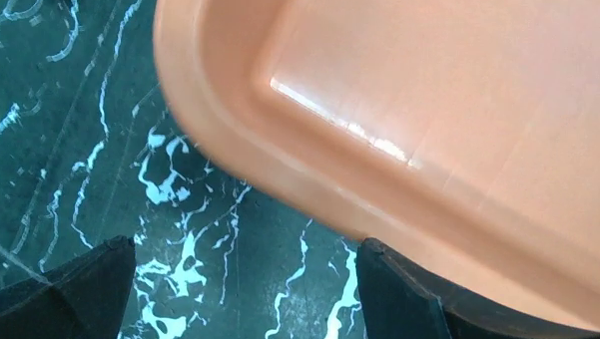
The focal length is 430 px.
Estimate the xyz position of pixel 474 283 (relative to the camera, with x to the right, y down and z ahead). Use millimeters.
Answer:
(62, 41, 157)

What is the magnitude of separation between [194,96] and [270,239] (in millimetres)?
133

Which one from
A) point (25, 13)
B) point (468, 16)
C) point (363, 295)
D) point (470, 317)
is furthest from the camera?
point (468, 16)

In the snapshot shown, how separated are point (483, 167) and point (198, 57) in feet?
0.630

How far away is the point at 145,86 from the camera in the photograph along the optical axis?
238 mm

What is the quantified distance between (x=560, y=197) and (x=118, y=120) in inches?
10.49

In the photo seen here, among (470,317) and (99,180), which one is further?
(99,180)

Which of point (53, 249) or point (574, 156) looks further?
point (574, 156)

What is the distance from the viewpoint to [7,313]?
0.074m

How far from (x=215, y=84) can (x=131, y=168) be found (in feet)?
0.387

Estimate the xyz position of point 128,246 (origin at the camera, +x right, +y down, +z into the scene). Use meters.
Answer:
(-0.058, 0.026, 0.140)

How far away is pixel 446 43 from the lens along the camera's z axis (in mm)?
258

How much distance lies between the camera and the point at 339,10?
0.813 feet

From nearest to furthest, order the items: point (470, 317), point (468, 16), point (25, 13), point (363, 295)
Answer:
point (470, 317) < point (363, 295) < point (25, 13) < point (468, 16)

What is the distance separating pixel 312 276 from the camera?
0.857 feet

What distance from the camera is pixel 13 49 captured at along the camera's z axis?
0.226 m

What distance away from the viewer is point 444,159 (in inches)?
10.34

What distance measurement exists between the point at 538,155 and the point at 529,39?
0.068 meters

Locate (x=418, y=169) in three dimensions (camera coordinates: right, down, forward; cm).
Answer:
(6.9, 0.0, 26.1)

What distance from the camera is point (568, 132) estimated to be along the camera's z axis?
272 millimetres

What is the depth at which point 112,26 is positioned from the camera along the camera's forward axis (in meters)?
0.233

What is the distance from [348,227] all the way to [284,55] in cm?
12.9

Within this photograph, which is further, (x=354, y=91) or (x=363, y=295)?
(x=354, y=91)
